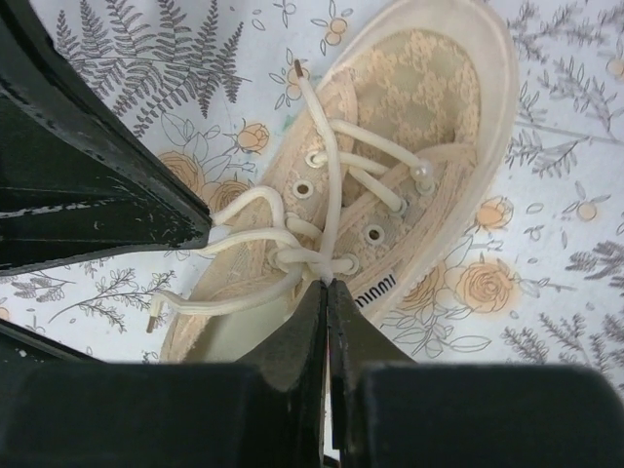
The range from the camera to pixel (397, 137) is 0.20m.
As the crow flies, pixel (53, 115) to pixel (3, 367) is 0.22m.
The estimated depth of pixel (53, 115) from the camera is 0.12m.
